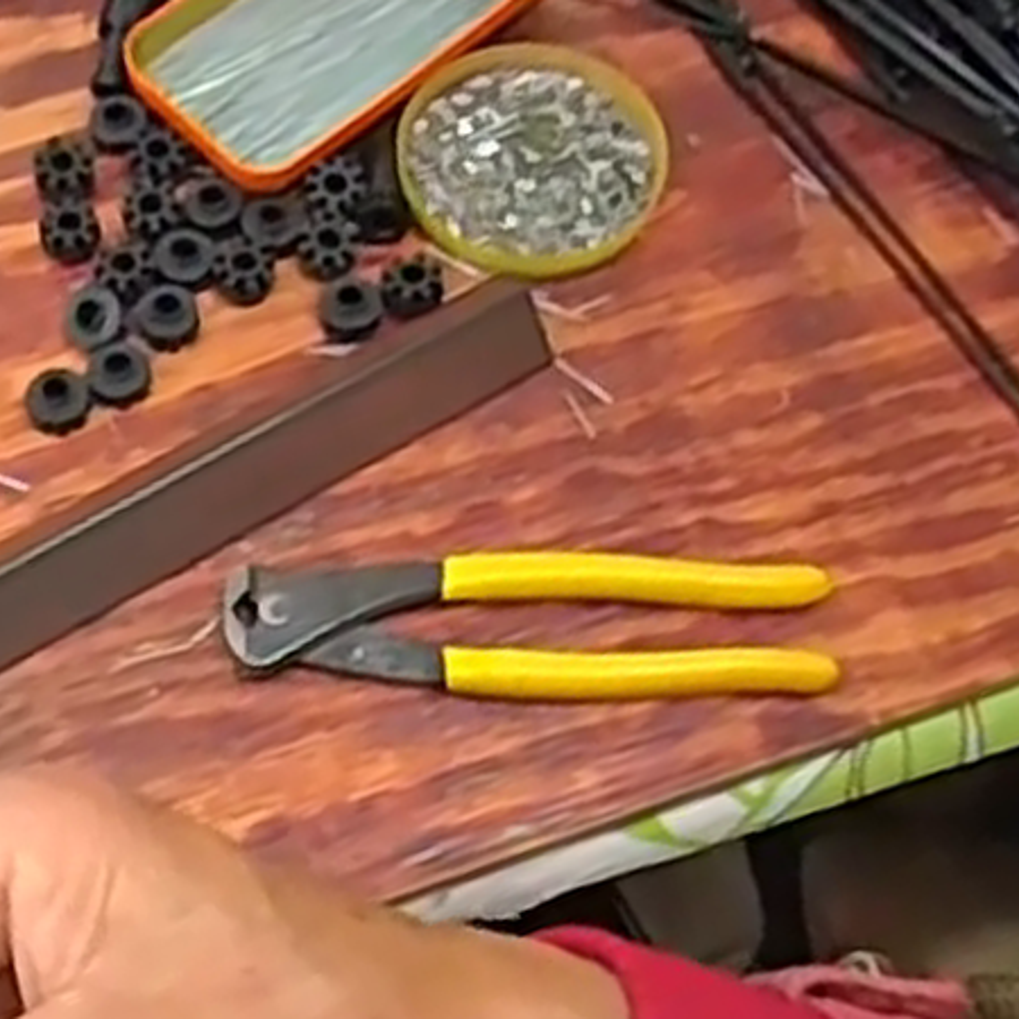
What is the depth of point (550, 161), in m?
0.532
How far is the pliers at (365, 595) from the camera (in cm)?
47.0
